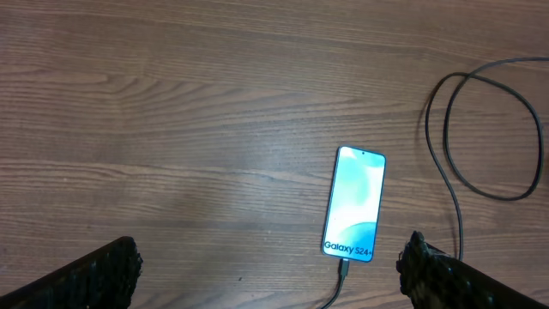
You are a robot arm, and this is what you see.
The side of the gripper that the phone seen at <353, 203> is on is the right.
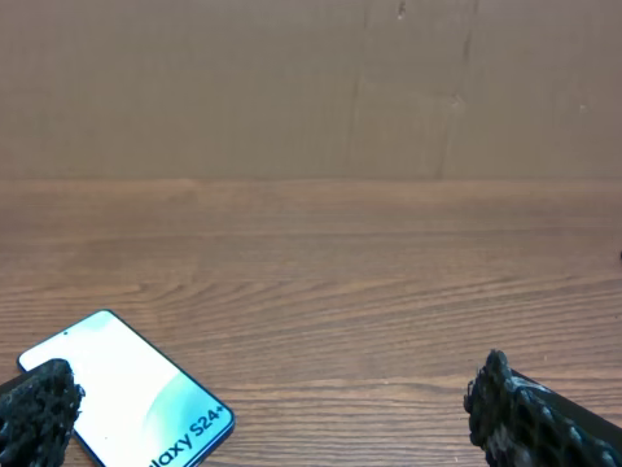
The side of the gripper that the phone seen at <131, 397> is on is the left.
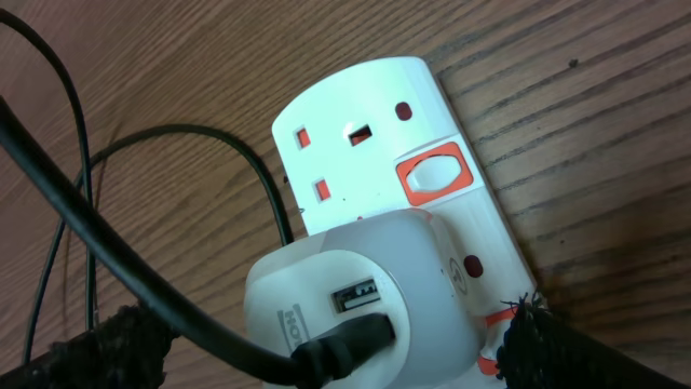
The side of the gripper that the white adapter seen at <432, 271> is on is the right.
